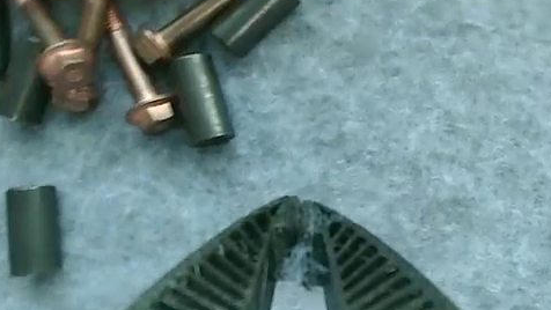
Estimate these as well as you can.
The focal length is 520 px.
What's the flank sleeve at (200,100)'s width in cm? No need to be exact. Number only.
2
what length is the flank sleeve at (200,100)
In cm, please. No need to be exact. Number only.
4
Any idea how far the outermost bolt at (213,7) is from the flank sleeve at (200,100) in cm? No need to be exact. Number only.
4
